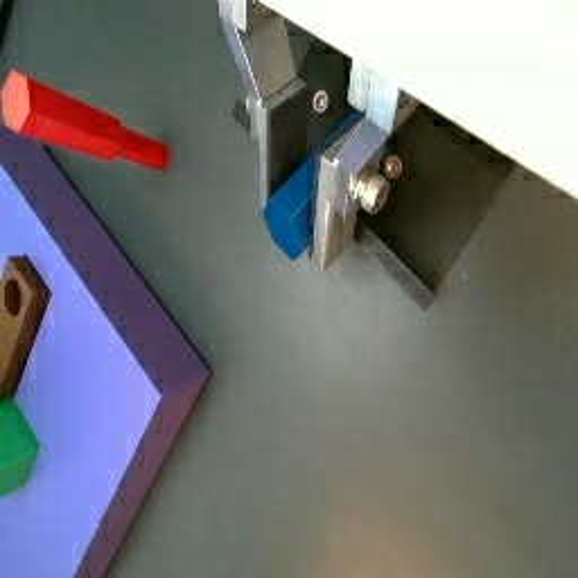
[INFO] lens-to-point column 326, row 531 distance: 225 millimetres
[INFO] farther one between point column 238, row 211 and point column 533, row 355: point column 238, row 211
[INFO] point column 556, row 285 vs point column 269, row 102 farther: point column 556, row 285
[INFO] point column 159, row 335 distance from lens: 238 millimetres
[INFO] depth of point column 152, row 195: 266 millimetres
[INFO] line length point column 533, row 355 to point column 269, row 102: 160 millimetres
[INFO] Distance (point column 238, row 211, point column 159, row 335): 82 millimetres
